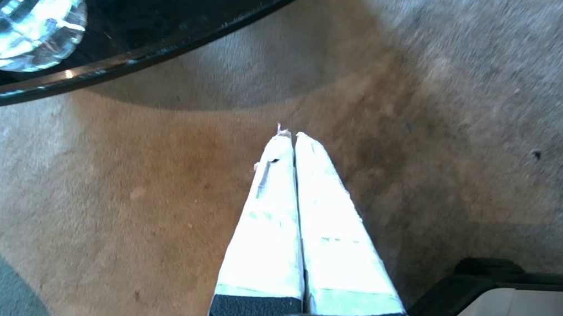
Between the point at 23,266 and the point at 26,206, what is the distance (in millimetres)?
101

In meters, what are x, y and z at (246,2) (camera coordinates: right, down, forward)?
(-0.019, -0.084, 0.191)

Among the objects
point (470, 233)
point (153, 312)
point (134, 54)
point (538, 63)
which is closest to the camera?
point (134, 54)

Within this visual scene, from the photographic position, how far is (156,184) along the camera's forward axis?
591 millimetres

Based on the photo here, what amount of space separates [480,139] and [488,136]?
0.053 ft

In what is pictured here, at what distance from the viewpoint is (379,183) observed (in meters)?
0.61

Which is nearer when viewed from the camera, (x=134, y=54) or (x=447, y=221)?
(x=134, y=54)

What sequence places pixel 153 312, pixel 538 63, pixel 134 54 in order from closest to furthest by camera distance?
pixel 134 54, pixel 153 312, pixel 538 63

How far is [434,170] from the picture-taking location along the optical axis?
620 millimetres

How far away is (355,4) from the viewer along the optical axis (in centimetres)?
65.7

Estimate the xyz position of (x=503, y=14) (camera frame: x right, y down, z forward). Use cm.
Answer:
(39.7, -25.9, 66.8)

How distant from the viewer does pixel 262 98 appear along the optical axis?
0.62 m

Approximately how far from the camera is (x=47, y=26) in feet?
0.53

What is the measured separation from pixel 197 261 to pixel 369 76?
17.09 inches

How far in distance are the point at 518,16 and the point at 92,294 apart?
2.901 ft

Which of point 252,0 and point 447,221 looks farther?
point 447,221

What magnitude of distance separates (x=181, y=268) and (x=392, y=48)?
52.9 centimetres

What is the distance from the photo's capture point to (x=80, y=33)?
0.18 m

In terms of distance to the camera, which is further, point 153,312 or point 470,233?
point 470,233

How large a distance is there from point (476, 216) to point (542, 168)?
14.3 centimetres

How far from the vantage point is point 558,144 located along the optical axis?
637 millimetres

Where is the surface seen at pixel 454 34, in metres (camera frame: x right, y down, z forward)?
(0.307, -0.221, 0.657)

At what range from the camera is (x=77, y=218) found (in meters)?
0.58
